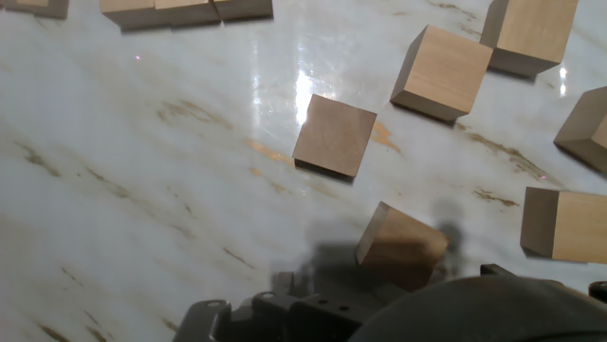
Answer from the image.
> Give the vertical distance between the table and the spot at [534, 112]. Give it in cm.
about 0.0 cm
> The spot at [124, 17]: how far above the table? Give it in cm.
about 2.7 cm
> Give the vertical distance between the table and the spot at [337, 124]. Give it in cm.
about 6.0 cm
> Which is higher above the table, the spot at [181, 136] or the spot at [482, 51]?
the spot at [482, 51]
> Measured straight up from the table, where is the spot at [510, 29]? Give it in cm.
about 5.9 cm
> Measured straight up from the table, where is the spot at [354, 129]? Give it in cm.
about 6.0 cm
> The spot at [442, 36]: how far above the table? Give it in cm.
about 5.9 cm
